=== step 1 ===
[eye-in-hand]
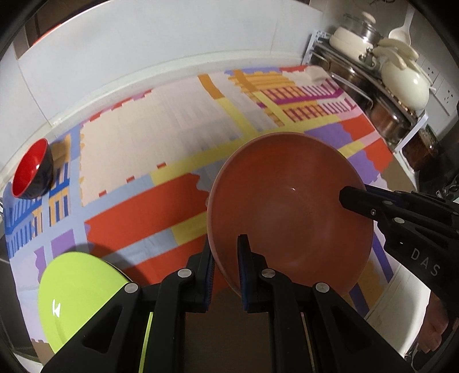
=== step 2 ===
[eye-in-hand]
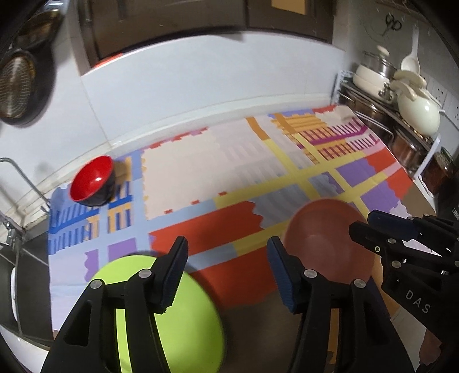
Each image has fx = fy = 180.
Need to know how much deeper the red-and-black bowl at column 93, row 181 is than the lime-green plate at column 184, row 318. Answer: 5.4 in
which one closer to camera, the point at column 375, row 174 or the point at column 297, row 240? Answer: the point at column 297, row 240
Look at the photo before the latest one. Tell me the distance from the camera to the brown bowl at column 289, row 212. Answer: 5.9 in
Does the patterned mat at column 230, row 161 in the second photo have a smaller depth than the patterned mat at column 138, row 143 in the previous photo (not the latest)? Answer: no
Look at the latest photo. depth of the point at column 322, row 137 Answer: 15.8 in
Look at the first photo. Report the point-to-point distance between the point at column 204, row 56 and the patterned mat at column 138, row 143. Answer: 10.0 in
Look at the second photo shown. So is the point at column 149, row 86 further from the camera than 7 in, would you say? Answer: yes
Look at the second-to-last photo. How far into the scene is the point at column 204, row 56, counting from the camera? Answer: 12.1 in
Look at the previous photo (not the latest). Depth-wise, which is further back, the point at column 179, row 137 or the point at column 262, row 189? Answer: the point at column 179, row 137
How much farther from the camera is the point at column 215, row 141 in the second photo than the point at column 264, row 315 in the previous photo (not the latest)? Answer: 9.1 in
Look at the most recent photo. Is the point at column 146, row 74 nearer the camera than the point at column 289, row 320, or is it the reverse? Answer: the point at column 289, row 320
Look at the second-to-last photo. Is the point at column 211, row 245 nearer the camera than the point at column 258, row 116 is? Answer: yes
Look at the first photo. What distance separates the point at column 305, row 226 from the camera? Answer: 5.8 in
